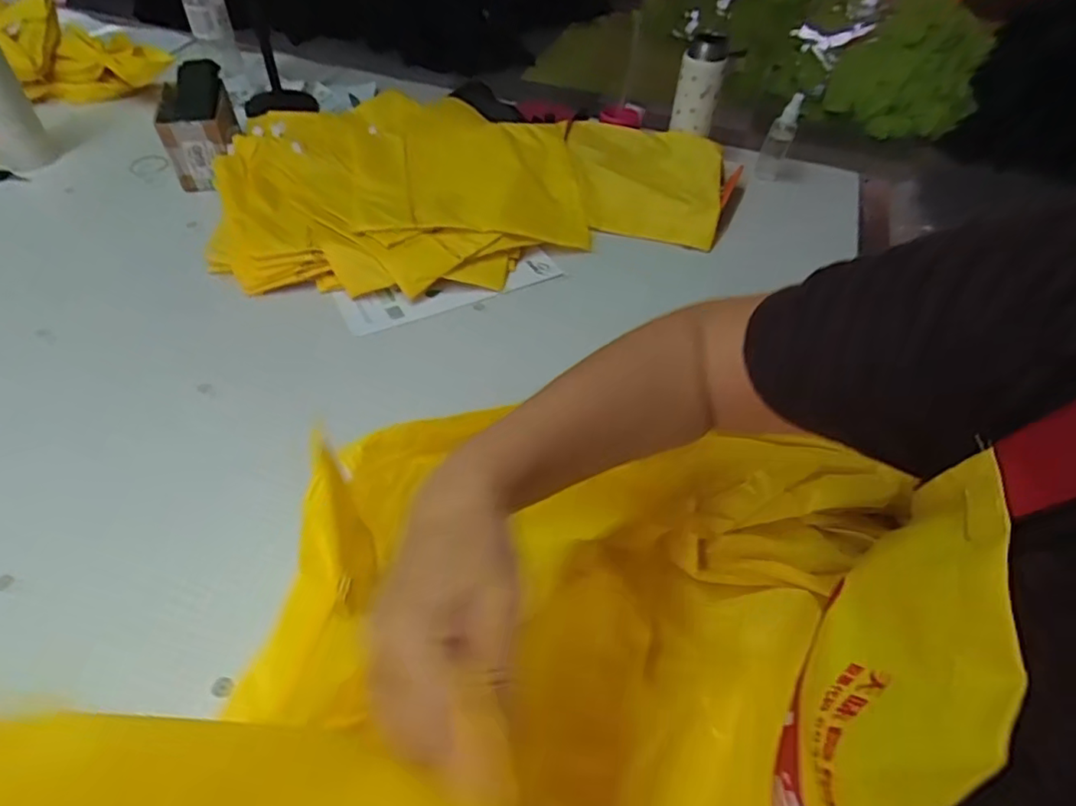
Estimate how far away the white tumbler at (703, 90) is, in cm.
100.4
